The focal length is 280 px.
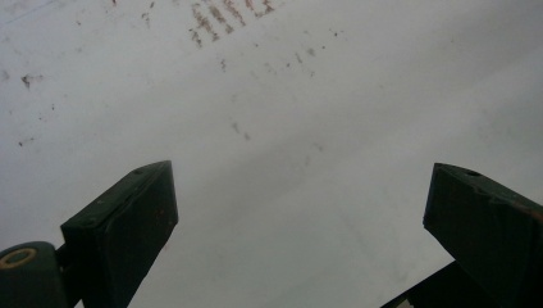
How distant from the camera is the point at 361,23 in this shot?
0.212 m

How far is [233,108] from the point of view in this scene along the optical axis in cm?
20.1

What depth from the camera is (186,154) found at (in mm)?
198

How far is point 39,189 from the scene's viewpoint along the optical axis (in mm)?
188

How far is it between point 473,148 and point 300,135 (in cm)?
14.9

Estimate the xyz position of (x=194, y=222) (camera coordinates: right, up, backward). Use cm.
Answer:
(-5.6, -4.9, -19.8)

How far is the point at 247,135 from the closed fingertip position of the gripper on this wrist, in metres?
0.095

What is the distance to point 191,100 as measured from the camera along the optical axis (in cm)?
19.7

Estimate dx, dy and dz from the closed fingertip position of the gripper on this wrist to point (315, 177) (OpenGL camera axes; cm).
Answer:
(2.4, -1.0, -9.8)

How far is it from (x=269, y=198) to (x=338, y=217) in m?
0.055

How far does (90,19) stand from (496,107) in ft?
1.050

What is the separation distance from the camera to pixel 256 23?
7.93 inches

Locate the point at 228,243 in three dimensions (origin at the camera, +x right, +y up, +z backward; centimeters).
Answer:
(-3.1, -6.4, -20.1)

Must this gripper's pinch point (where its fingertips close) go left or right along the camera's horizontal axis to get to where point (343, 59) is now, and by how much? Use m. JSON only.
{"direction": "right", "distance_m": 0.045}

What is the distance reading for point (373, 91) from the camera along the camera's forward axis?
21.6cm

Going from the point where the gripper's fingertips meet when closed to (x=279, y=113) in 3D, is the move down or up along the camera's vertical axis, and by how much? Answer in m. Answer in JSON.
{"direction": "up", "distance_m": 0.037}

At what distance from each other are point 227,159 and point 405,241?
15.6 cm

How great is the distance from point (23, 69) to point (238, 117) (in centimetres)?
14.8

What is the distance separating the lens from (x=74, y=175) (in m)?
0.190

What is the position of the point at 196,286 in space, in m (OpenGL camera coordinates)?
(-0.054, -0.095, -0.200)

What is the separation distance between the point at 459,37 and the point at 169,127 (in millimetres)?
238

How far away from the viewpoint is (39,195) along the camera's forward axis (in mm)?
188
